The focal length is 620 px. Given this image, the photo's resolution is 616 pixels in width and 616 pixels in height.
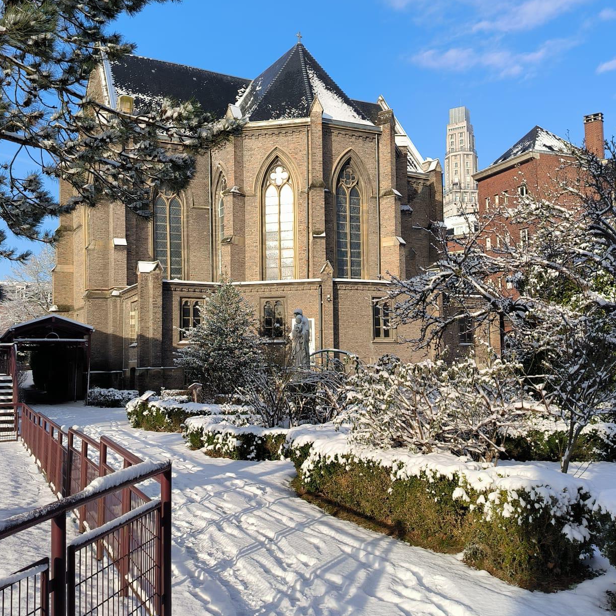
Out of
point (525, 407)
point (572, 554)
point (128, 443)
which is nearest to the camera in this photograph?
point (572, 554)

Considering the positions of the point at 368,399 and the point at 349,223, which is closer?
the point at 368,399

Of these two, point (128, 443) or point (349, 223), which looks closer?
point (128, 443)

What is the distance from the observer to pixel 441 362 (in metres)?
9.14

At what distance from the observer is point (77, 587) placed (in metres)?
3.62

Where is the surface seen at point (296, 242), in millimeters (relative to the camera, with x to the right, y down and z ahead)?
(-584, -3430, 32328)

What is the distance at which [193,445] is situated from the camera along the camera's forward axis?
44.4ft

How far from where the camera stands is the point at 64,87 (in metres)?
6.70

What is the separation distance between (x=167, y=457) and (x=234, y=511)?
14.5 feet

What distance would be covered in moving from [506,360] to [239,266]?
842 inches

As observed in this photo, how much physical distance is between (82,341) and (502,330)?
61.6ft

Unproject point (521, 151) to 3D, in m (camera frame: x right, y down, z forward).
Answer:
(15.87, -11.65, 46.28)

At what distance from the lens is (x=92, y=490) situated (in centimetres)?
337

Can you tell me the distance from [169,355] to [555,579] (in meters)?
24.7

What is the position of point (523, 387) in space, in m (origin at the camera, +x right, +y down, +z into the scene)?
(3.29, 1.21, 9.64)

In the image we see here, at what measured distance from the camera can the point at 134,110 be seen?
33.5 m

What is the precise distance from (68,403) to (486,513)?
27.4 meters

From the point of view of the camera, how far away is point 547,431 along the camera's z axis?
453 inches

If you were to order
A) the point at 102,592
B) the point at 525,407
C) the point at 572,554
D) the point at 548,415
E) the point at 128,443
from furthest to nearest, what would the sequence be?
the point at 128,443 → the point at 548,415 → the point at 525,407 → the point at 572,554 → the point at 102,592

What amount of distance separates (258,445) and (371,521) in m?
4.86

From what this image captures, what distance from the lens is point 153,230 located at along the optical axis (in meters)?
33.1

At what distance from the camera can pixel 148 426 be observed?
56.4 feet

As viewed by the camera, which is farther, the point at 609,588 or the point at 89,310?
the point at 89,310
